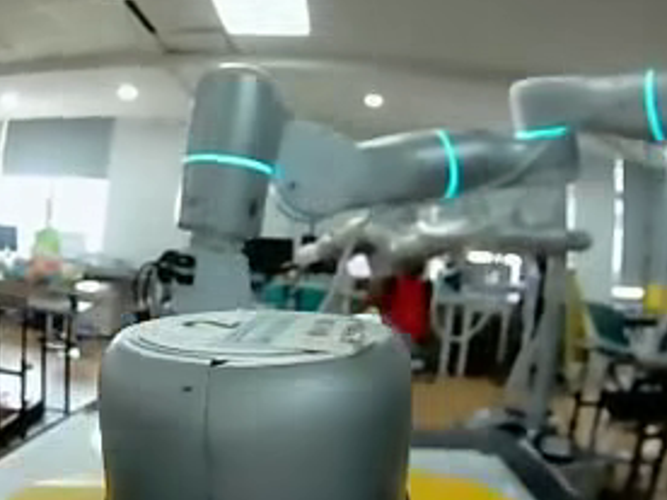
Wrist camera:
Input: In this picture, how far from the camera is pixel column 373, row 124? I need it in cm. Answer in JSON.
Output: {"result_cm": 507.8}
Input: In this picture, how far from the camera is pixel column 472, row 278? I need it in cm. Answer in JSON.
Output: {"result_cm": 475.4}
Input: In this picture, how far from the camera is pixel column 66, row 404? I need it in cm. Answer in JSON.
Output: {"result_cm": 252.9}
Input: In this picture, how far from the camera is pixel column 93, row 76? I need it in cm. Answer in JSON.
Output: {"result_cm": 396.6}
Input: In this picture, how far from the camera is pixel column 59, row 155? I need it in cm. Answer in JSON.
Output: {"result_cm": 455.7}
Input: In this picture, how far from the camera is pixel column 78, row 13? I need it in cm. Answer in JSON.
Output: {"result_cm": 300.8}
